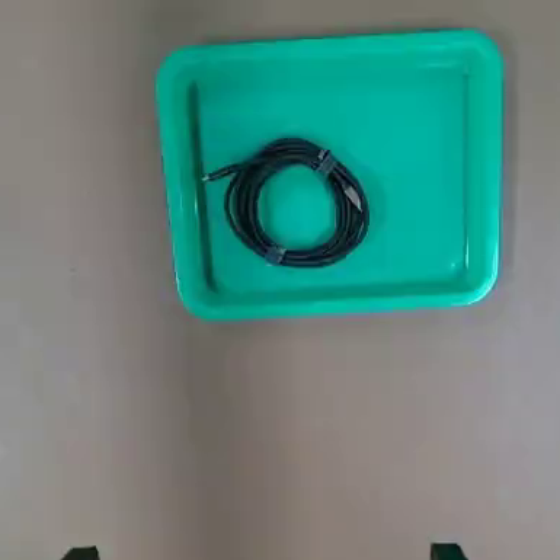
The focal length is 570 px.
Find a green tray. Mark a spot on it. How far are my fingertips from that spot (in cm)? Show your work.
Where the fingertips would meet: pixel (270, 547), depth ≈ 15.6 cm
Green tray: pixel (405, 108), depth ≈ 56.8 cm
Ahead = object depth - fingertip depth = 56.8 - 15.6 = 41.2 cm
Right of the fingertips ≈ 11.3 cm
Down from the fingertips ≈ -29.9 cm
Straight-line distance = √(ahead² + right² + down²) = √(41.2² + 11.3² + (-29.9)²) = 52.1 cm
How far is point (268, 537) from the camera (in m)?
0.681
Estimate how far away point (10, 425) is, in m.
0.649
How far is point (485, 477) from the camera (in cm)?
66.2
